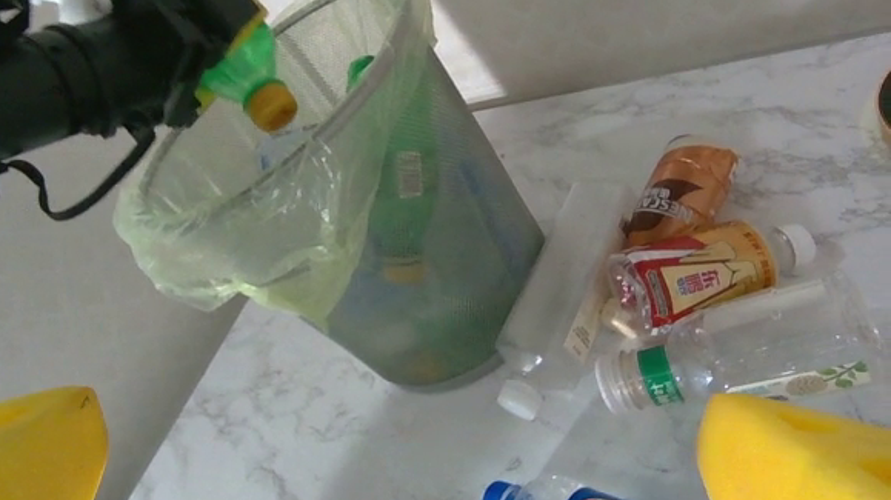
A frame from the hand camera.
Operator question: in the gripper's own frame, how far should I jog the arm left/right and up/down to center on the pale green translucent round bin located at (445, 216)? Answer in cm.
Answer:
The gripper should go 3.0 cm right and 12.8 cm down.
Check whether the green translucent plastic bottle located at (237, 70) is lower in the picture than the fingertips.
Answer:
No.
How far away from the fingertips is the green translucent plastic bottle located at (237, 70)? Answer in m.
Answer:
The gap is 0.316 m.
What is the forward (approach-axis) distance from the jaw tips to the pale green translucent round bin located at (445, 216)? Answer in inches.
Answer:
Around 12.6 in to go.
